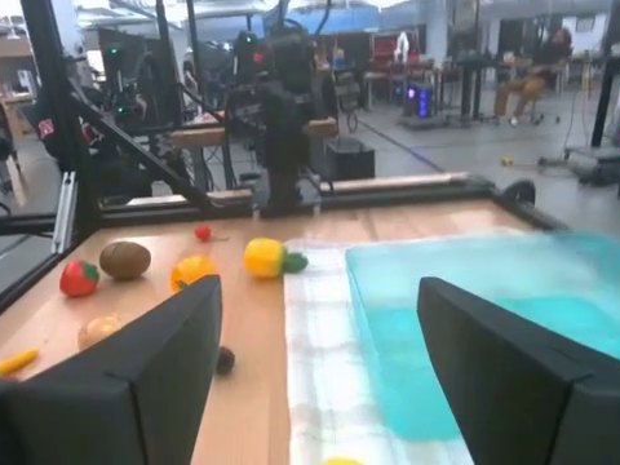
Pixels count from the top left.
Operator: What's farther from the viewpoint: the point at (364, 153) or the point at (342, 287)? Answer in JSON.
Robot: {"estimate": "point at (364, 153)"}
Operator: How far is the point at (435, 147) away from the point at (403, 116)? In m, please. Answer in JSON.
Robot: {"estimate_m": 0.625}
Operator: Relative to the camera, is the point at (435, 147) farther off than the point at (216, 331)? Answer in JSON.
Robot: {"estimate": true}
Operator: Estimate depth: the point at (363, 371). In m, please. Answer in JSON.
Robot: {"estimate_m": 0.360}
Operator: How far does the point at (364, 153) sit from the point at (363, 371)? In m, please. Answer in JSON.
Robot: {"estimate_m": 2.264}
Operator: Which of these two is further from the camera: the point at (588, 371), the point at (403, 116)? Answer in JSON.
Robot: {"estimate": "point at (403, 116)"}
